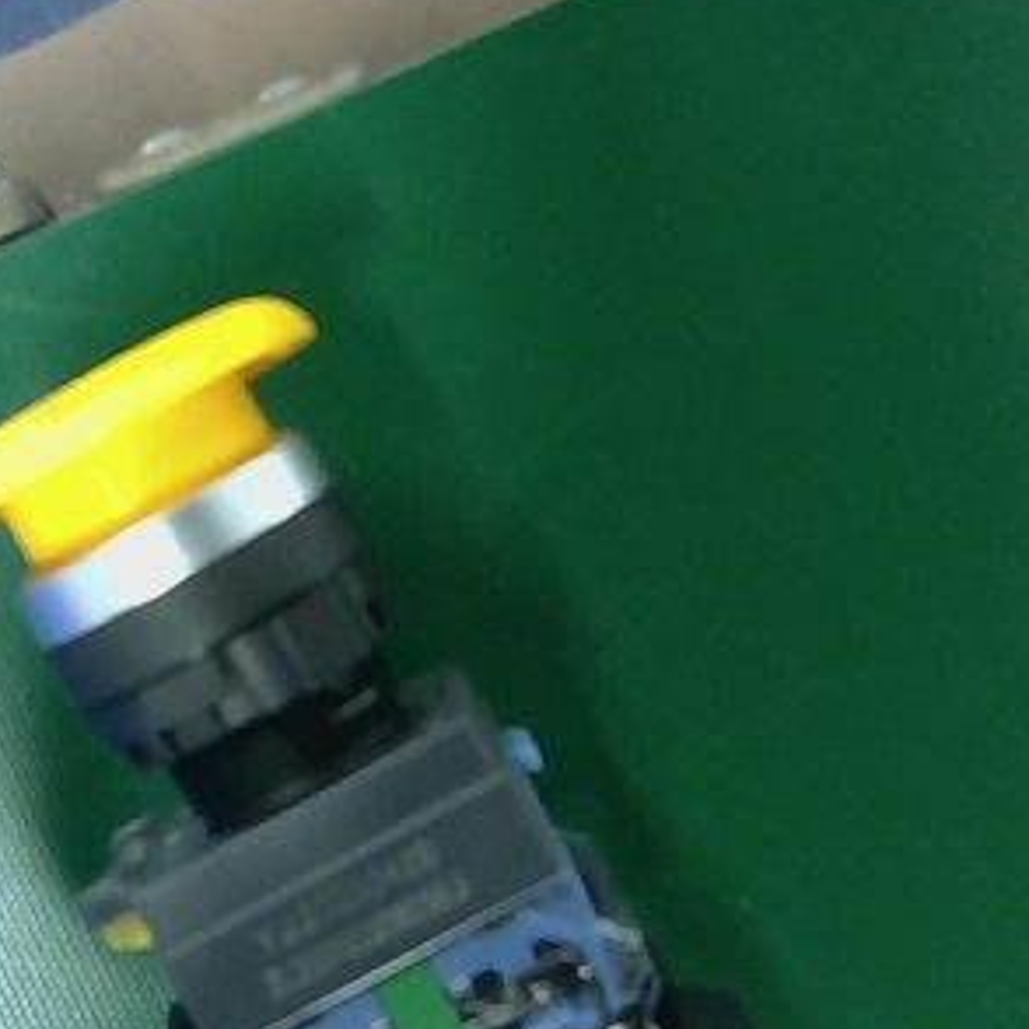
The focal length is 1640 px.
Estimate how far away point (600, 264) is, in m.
0.188
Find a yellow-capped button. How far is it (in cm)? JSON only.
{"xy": [148, 425], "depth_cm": 13.7}
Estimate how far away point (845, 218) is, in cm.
18.9
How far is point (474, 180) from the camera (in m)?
0.187
